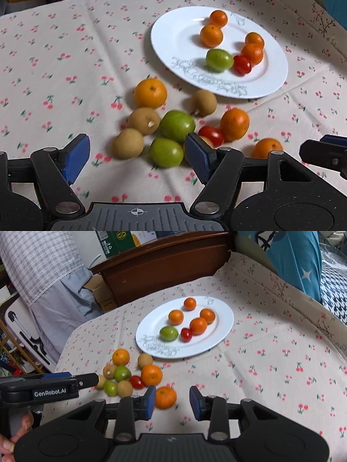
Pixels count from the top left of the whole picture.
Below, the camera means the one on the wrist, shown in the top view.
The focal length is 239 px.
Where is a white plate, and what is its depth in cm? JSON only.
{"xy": [163, 52], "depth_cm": 29.8}
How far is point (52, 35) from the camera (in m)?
0.337
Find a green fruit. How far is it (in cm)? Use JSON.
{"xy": [166, 152], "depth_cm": 19.6}
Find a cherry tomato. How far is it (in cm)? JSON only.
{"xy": [242, 65], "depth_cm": 28.4}
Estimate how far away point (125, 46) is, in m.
0.323
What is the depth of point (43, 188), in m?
0.069
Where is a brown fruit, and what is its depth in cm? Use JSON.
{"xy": [128, 143], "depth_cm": 20.1}
